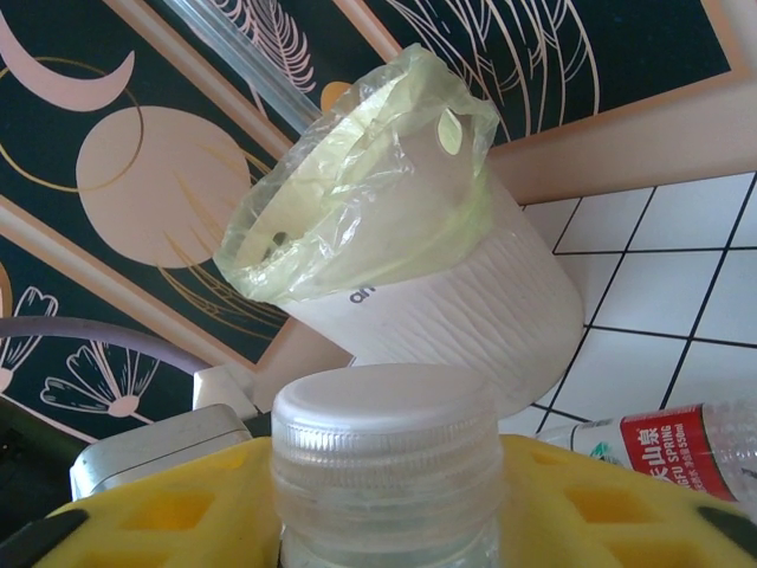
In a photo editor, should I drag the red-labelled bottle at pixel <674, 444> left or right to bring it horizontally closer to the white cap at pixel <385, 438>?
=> Left.
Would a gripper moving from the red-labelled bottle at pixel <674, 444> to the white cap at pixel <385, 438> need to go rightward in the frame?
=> No.
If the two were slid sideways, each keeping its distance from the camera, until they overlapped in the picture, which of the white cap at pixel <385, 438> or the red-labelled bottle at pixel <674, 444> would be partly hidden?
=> The red-labelled bottle.
